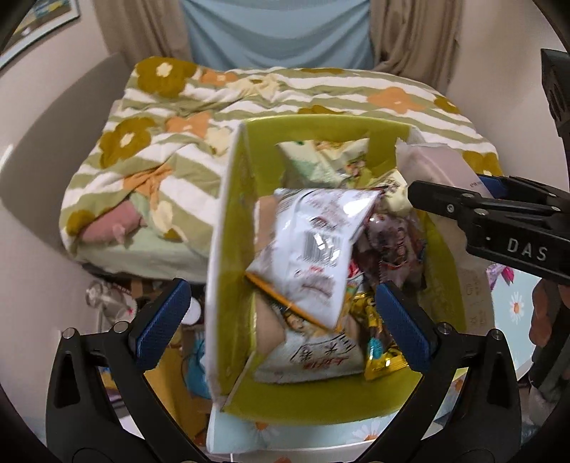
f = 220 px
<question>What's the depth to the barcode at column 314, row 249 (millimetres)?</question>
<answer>Somewhere near 159 mm.</answer>
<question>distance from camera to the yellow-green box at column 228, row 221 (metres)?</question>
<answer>Looks like 0.197 m.</answer>
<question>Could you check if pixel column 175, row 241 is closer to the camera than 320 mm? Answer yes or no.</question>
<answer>No</answer>
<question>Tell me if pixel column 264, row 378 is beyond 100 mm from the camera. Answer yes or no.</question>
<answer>Yes</answer>
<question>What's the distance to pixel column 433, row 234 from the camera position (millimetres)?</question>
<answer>About 236 mm.</answer>
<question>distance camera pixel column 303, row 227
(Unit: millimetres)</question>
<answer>About 165 mm.</answer>
